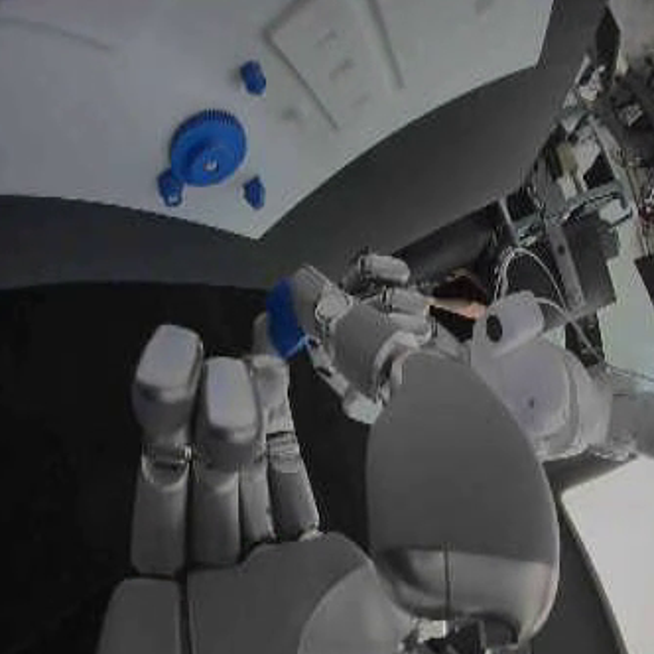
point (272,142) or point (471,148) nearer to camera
point (272,142)

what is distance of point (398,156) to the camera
31.4 centimetres

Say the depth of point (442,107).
24.3 centimetres

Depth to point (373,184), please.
35.6 centimetres

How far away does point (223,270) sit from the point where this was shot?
40.5 centimetres

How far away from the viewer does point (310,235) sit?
43.3 centimetres

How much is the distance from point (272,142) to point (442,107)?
18.2 centimetres

